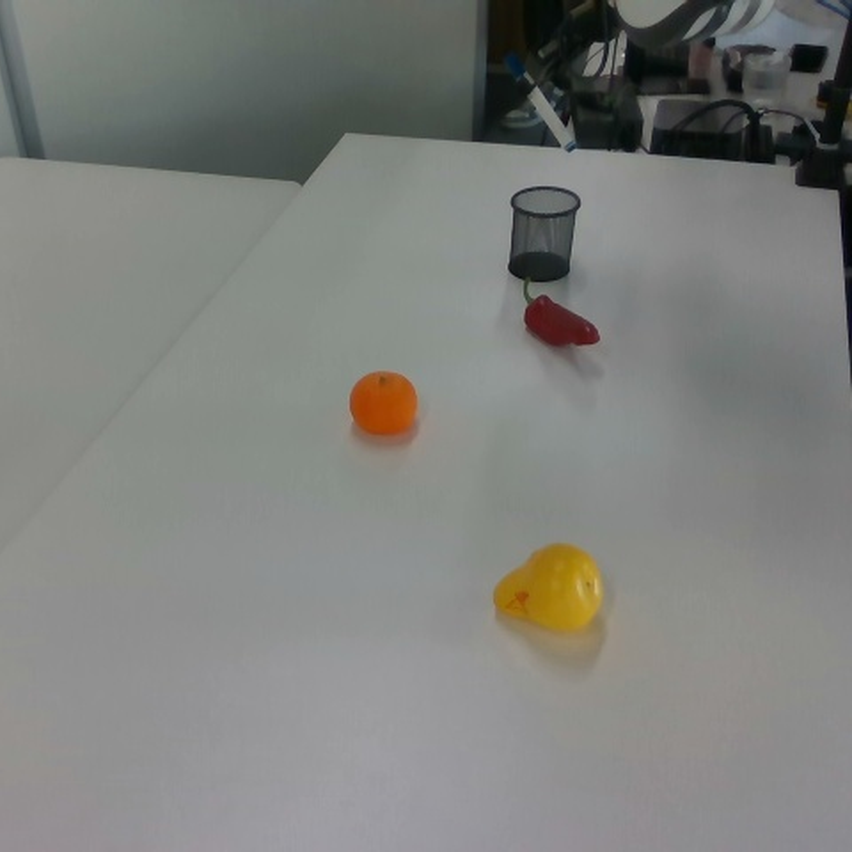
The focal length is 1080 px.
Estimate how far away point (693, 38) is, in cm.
106.5
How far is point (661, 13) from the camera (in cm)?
103.0
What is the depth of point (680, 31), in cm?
103.5
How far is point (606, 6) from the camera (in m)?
1.207
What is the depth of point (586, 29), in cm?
122.3
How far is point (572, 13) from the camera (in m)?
1.225
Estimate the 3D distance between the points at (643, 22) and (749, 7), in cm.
11.7
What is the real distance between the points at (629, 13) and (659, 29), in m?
0.034
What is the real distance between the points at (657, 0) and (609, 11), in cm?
18.2
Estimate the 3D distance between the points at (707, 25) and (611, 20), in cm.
17.1
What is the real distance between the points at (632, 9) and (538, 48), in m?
0.211
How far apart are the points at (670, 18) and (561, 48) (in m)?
0.232
